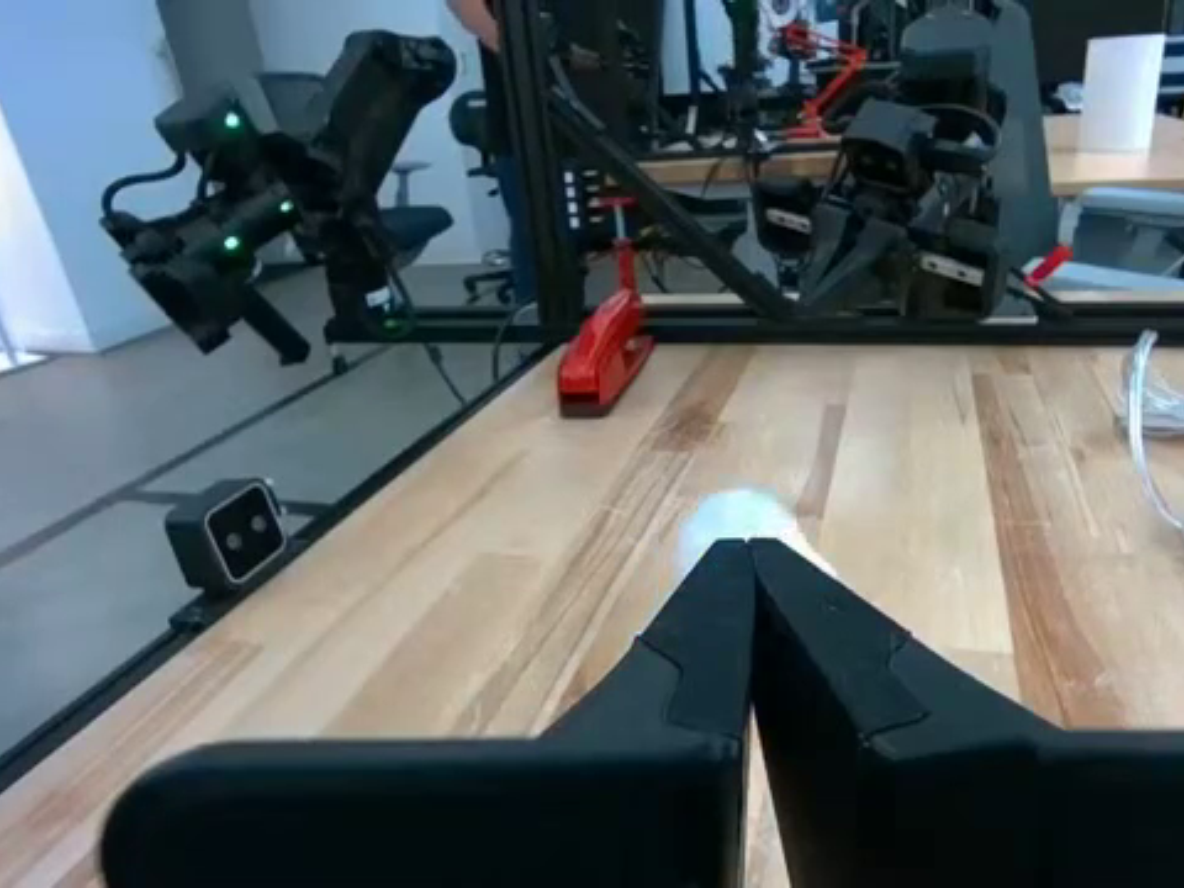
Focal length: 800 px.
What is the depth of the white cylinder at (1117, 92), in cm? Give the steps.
Physical size ≈ 16.1 cm
Edges: (1083, 90), (1154, 95)
Size in the image = √((1154 - 1083)² + (95 - 90)²) = 71 px
Distance from the camera = focal length · physical size / size in the image = 800 · 16.1 / 71 = 181.4 cm
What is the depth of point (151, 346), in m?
3.667
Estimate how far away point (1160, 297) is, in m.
0.756
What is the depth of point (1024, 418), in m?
0.555
